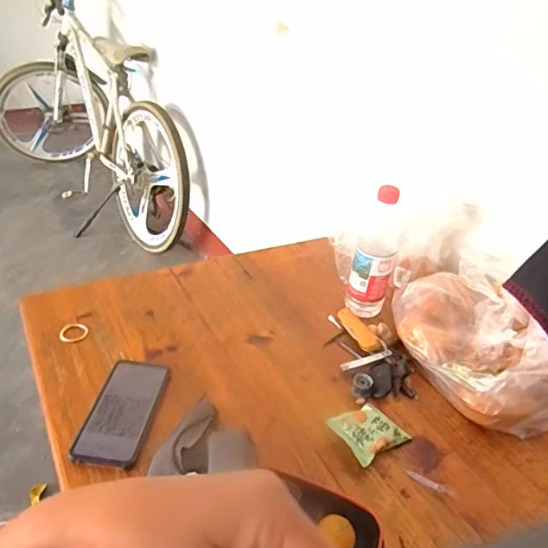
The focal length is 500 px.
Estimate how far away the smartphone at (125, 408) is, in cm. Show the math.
Edges: (140, 362), (98, 464)
Physical span parallel to the image plane ≈ 14.1 cm
Span in pixels = √((140 - 98)² + (464 - 362)²) = 110 px
Depth = focal length · physical span / span in pixels = 500 · 14.1 / 110 = 64.1 cm
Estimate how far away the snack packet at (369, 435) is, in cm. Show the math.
Edges: (328, 418), (368, 466)
Physical span parallel to the image plane ≈ 7.9 cm
Span in pixels = √((368 - 328)² + (466 - 418)²) = 62 px
Depth = focal length · physical span / span in pixels = 500 · 7.9 / 62 = 63.7 cm
